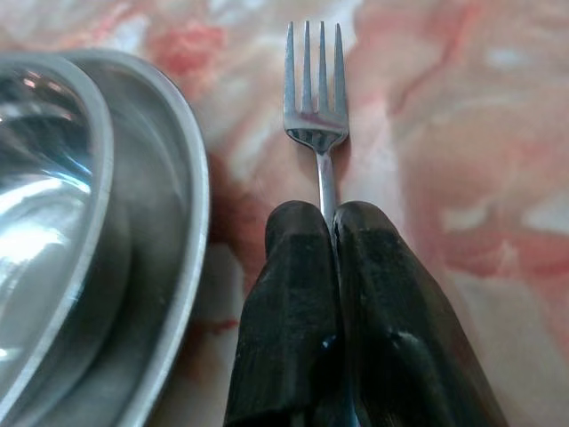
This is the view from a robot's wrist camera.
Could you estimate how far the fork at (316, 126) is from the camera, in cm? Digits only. 13.6
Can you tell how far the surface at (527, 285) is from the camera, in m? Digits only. 0.094
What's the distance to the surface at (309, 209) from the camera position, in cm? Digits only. 9.6
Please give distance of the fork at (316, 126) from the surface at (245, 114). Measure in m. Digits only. 0.032
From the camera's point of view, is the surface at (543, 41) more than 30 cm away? No
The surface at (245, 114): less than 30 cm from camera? Yes
